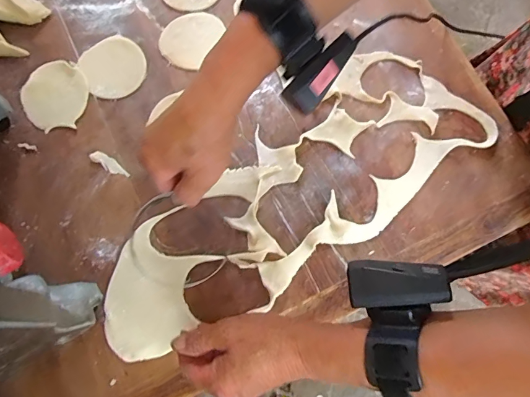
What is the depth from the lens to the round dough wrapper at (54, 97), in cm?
46.2
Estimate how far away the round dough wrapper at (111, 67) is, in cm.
47.4
